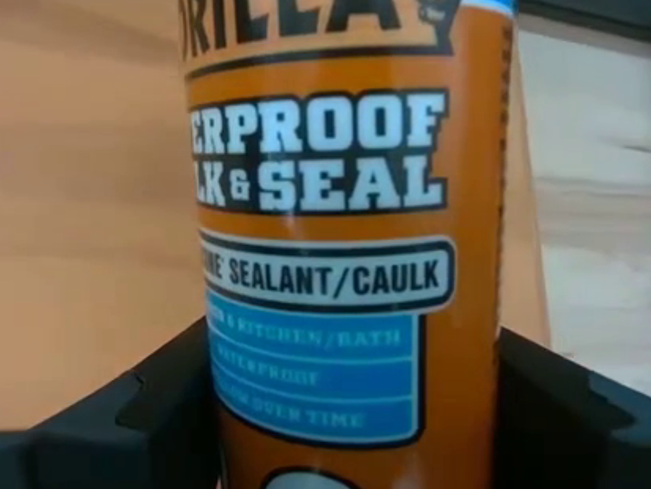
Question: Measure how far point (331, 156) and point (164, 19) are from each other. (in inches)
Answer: approximately 5.1 inches

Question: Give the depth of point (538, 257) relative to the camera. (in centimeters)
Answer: approximately 19.0 centimeters

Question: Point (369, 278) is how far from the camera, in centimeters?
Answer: approximately 6.1 centimeters

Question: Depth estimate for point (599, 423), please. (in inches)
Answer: approximately 2.5 inches

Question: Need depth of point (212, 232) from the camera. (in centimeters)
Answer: approximately 6.9 centimeters

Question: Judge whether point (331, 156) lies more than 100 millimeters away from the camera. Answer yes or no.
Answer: no

